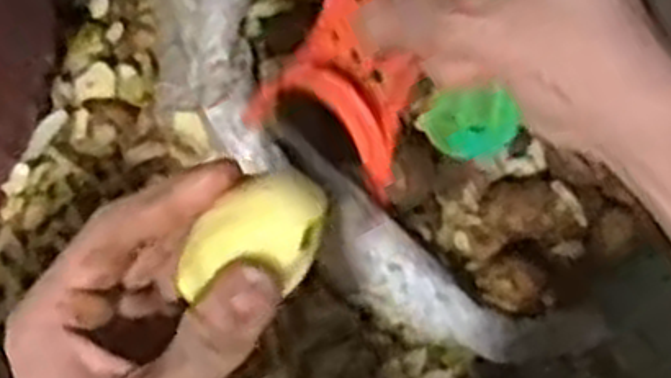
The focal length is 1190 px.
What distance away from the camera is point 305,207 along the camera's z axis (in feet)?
1.162

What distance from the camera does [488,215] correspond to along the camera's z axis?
908 millimetres

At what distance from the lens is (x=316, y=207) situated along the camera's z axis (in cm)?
35.5

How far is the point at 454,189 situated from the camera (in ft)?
2.970

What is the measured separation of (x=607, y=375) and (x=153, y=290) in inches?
24.94

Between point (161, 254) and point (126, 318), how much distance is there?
2.4cm

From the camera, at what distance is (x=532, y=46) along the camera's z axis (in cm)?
40.0

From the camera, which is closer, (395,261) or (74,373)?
(74,373)

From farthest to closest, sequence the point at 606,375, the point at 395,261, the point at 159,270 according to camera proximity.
the point at 606,375 > the point at 395,261 > the point at 159,270

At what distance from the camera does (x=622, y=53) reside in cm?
40.0

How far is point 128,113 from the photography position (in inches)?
36.72

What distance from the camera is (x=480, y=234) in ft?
2.971

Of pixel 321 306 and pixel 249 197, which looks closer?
pixel 249 197

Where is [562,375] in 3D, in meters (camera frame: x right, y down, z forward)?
(0.175, 0.144, 0.939)

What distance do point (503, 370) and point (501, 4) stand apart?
55.9 centimetres

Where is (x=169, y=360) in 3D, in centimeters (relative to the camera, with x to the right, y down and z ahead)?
(-4.8, 5.0, 34.5)

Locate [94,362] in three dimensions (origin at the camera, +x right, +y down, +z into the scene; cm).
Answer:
(-7.3, 5.2, 35.8)

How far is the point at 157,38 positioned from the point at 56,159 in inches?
5.52

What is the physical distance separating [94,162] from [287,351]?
0.213m

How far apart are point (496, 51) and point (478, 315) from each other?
0.478 metres

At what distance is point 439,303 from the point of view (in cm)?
84.3

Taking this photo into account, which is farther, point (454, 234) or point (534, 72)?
point (454, 234)

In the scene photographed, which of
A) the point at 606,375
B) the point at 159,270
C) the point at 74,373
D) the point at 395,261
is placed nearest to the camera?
the point at 74,373
